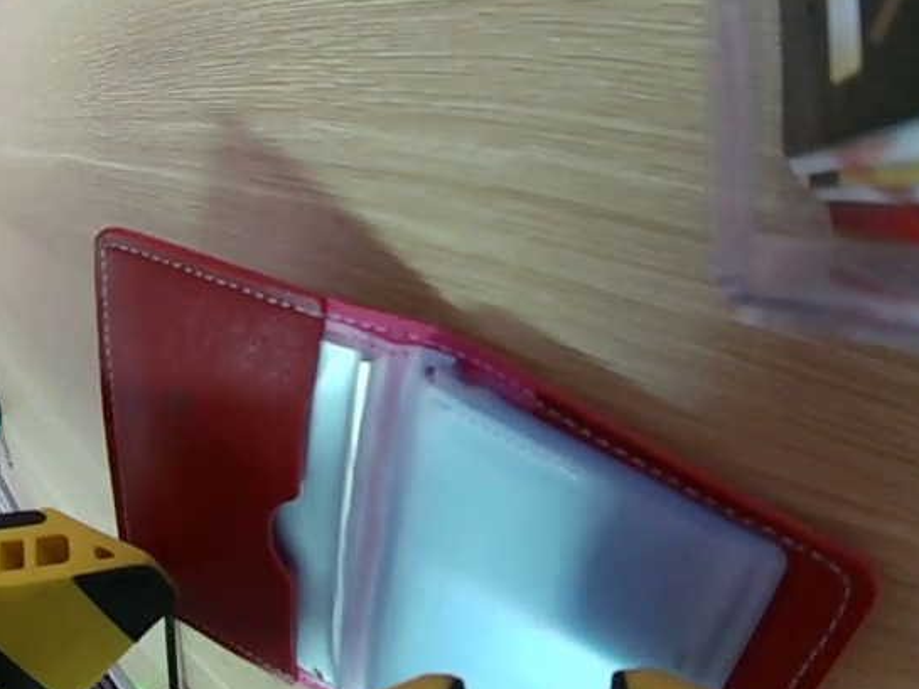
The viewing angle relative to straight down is 43 degrees.
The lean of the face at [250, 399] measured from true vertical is 66 degrees.
